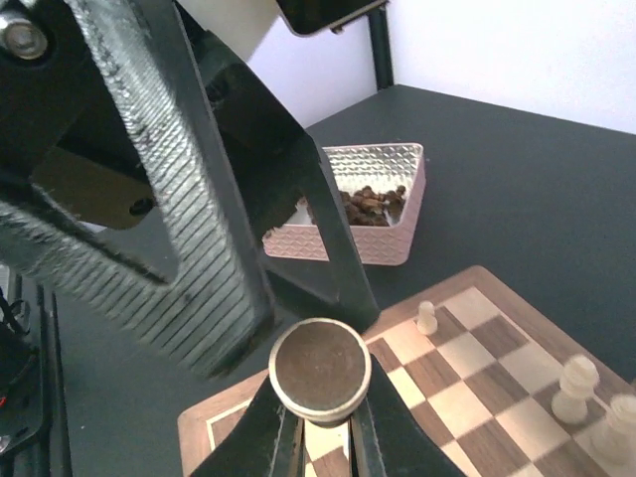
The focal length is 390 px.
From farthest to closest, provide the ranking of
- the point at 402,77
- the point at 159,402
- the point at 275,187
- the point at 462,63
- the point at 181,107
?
1. the point at 402,77
2. the point at 462,63
3. the point at 159,402
4. the point at 275,187
5. the point at 181,107

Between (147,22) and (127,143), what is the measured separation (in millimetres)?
64

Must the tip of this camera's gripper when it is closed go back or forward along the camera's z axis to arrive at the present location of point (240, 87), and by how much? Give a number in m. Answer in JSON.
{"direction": "forward", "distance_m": 0.024}

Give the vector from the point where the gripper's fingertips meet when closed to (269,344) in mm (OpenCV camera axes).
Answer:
(-44, 64, 266)

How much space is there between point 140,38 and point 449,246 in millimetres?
390

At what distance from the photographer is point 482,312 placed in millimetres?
311

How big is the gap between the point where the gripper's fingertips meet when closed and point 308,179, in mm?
77

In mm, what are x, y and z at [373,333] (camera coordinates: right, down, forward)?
(49, 77, 319)

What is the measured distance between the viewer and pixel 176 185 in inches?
2.41

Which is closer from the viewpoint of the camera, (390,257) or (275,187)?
(275,187)

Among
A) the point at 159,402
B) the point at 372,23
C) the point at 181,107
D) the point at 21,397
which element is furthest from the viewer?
the point at 372,23

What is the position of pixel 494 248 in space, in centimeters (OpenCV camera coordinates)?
(18.3, 0.9, 39.2)

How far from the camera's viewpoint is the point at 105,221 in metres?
0.12

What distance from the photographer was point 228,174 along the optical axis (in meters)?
0.06

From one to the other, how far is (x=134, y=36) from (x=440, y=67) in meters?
0.80

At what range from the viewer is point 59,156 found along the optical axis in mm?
98

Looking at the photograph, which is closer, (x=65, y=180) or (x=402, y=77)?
(x=65, y=180)

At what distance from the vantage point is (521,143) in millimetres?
533

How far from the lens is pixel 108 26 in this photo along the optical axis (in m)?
0.06

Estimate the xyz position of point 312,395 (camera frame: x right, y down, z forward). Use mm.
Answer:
(0, 23, 57)

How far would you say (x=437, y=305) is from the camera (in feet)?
1.07

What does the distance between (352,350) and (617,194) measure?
1.570 ft

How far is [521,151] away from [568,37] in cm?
18.1

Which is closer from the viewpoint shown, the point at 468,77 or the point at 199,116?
the point at 199,116

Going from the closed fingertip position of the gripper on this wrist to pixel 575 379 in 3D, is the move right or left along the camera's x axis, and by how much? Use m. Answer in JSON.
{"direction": "right", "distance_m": 0.141}

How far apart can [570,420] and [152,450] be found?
300 mm

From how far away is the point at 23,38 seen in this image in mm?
68
